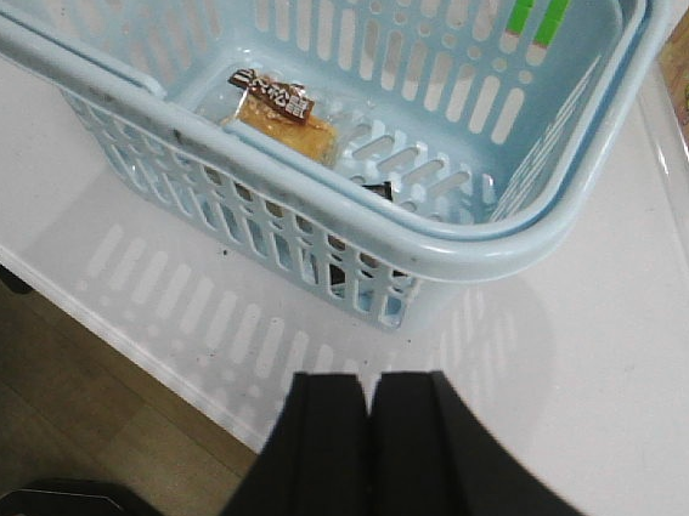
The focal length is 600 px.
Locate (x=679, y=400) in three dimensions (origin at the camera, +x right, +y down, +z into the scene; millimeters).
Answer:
(220, 93, 392)

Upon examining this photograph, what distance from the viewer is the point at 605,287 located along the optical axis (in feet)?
1.407

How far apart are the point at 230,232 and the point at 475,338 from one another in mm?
180

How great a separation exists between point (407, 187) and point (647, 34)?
7.83 inches

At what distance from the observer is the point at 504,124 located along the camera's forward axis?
1.450ft

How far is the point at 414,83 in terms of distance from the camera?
1.461ft

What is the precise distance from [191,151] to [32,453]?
1.106 metres

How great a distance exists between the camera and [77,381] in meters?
1.205

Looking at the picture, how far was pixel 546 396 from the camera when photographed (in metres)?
0.389

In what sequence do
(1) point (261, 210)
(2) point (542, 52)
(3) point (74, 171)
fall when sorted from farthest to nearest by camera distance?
(3) point (74, 171) > (2) point (542, 52) > (1) point (261, 210)

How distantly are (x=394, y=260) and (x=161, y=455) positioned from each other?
1058 mm

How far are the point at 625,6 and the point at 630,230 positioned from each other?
0.641ft

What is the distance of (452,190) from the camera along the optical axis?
17.73 inches

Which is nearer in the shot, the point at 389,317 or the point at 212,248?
the point at 389,317

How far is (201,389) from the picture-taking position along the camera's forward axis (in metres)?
0.381

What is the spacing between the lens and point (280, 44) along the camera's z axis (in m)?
0.487

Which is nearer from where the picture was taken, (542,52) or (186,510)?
(542,52)

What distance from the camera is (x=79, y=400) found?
119.0 centimetres

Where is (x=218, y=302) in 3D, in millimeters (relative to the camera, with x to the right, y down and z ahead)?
(-85, 30, 407)

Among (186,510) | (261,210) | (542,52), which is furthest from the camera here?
(186,510)

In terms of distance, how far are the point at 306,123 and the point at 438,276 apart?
215 millimetres

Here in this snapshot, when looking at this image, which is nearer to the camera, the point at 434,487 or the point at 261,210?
the point at 434,487

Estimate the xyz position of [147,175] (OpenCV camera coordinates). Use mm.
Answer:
(-126, -53, 387)
